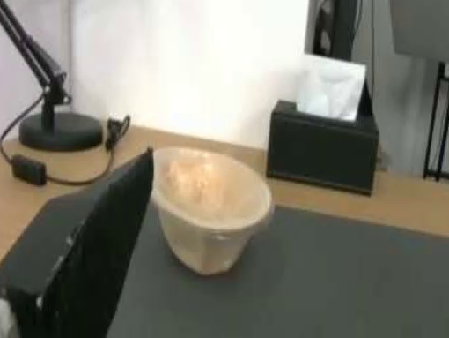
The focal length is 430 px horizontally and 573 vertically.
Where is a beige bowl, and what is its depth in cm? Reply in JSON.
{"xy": [212, 199], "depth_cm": 58.9}
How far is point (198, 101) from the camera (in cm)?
96.5
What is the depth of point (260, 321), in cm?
44.0
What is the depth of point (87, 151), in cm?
79.3
